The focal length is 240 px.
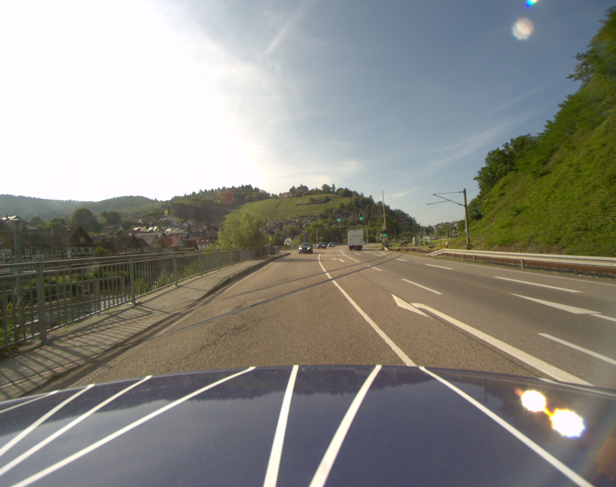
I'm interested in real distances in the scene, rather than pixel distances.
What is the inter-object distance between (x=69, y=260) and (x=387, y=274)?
1532 inches

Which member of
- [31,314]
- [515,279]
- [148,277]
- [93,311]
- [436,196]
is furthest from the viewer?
[436,196]

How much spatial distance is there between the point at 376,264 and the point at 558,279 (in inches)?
394

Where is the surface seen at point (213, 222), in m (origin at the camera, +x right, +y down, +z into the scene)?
(-15.74, -3.38, 39.47)

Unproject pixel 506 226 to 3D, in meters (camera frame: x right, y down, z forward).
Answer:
(21.79, -1.93, 28.22)

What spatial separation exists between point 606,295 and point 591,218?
45.9 ft

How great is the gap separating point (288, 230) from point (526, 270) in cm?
5115

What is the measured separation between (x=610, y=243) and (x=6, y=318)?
24.6m

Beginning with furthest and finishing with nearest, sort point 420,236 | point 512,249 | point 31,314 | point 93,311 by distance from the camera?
point 420,236 > point 512,249 > point 93,311 > point 31,314

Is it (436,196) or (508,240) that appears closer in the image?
(508,240)

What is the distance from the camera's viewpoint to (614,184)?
61.4 ft

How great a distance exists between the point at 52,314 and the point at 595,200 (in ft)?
95.0

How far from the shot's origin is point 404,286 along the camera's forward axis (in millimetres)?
9415

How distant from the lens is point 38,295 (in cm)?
482

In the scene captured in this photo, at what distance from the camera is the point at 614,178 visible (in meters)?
18.8

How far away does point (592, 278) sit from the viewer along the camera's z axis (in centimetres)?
1022

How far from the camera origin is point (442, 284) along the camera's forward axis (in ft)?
31.0

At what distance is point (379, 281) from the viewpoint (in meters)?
10.6

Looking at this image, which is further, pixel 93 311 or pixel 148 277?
pixel 148 277

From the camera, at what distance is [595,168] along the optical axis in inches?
876

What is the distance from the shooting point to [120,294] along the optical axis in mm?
6162

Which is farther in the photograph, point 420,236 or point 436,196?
point 420,236

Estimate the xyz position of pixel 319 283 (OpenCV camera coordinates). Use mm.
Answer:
(417, 1677, 10180)
